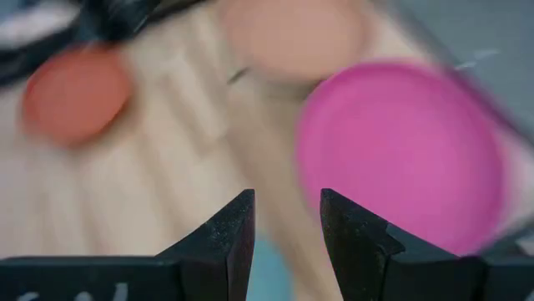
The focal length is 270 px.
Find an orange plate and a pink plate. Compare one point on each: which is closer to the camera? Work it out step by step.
Orange plate: pixel (78, 89), depth: about 51.9 cm
Pink plate: pixel (397, 146), depth: about 28.5 cm
Compare the depths: 28.5 < 51.9
Closer: pink plate
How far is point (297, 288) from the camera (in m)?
0.378
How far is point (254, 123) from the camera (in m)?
0.482
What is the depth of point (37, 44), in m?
0.554
